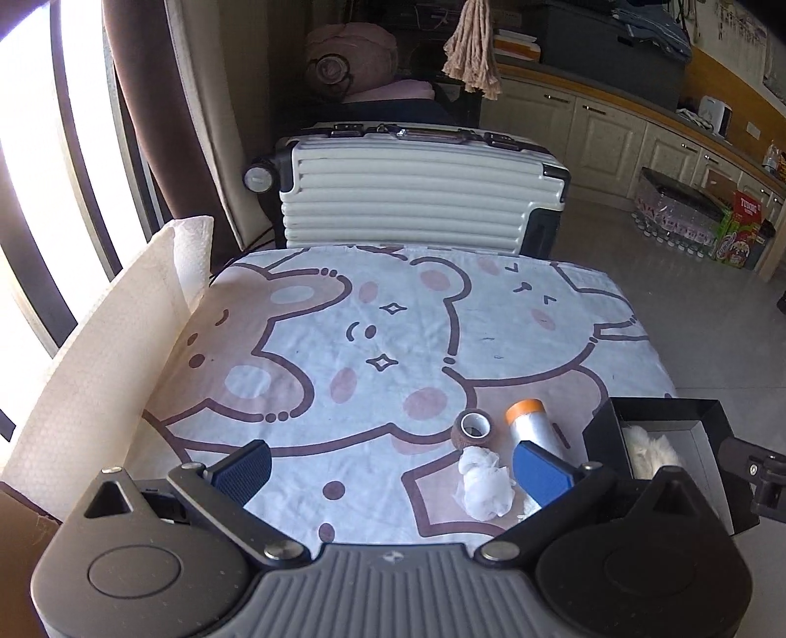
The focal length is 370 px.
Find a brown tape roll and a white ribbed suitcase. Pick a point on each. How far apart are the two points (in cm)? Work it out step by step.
Brown tape roll: at (473, 428), depth ~ 37.4 cm
White ribbed suitcase: at (430, 184), depth ~ 53.5 cm
Difference across the image ~ 35.1 cm
Depth difference = 53.5 - 37.4 = 16.1 cm
Straight-line distance = sqrt(difference across the image**2 + depth difference**2) = sqrt(35.1**2 + 16.1**2) = 38.6 cm
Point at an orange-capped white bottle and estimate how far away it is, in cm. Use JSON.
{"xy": [528, 419], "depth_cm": 35.2}
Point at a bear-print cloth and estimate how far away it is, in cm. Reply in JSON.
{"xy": [348, 357], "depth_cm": 45.1}
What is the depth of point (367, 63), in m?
0.588
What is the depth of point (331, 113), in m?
0.646
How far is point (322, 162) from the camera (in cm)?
50.4
